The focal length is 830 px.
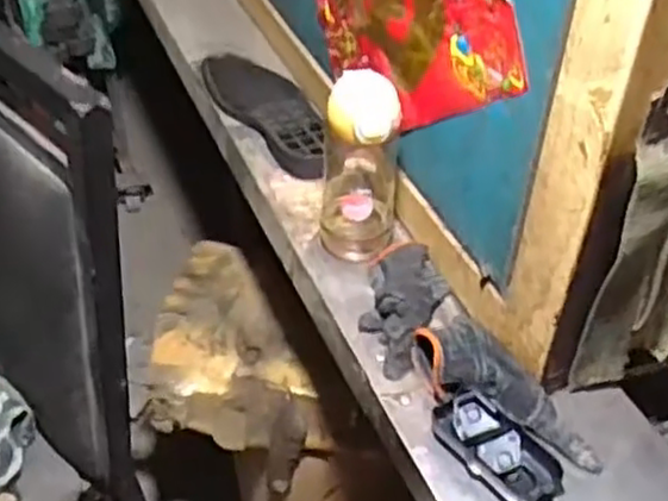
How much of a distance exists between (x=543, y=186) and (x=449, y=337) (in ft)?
0.57

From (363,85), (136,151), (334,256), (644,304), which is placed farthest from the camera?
(136,151)

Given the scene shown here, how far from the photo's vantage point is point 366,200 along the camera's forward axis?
810 millimetres

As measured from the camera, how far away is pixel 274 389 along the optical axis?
1.07 m

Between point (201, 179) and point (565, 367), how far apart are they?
5.093 ft

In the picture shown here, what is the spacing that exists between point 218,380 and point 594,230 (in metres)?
0.63

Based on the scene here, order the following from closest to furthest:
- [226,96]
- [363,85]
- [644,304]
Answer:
1. [644,304]
2. [363,85]
3. [226,96]

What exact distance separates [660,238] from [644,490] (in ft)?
0.69

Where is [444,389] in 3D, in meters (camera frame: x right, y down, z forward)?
(0.095, 0.120, 0.713)

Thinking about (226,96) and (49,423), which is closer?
(49,423)

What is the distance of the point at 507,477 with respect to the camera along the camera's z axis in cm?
66.9

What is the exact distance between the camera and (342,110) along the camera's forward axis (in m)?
0.76

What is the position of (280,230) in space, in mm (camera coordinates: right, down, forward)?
(-59, -22, 907)

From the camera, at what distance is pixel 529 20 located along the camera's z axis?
1.960 feet

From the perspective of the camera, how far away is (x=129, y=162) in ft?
6.47

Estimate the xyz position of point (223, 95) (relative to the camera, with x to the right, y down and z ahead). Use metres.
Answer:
(-0.147, -0.205, 1.096)

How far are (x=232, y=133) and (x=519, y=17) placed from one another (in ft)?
1.65

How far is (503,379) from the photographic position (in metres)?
0.71

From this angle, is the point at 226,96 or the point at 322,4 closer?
the point at 322,4

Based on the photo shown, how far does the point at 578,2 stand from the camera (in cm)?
53.8

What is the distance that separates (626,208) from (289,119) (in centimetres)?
51.2

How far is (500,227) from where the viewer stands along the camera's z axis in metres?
0.71

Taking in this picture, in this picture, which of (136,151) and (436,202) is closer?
(436,202)
